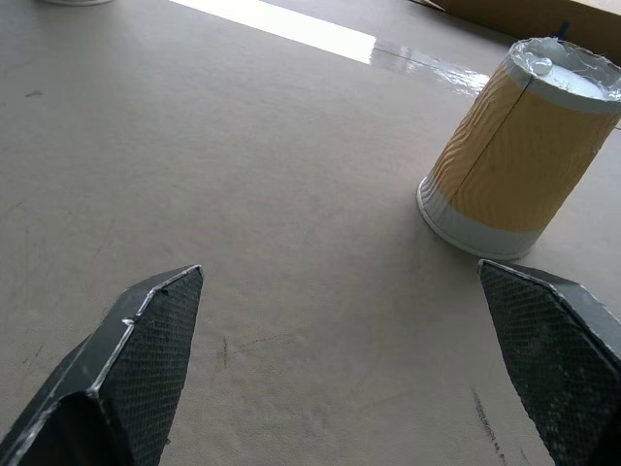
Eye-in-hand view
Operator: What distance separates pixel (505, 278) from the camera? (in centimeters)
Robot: Approximately 8.9 cm.
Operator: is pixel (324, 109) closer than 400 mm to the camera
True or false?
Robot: True.
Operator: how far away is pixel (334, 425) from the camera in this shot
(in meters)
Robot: Approximately 0.129 m.
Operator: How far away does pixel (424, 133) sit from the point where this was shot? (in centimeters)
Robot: Approximately 25.6 cm.
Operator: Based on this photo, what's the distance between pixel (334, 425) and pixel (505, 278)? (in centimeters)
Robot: Approximately 7.7 cm.
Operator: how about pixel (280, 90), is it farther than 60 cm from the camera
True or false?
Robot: False.
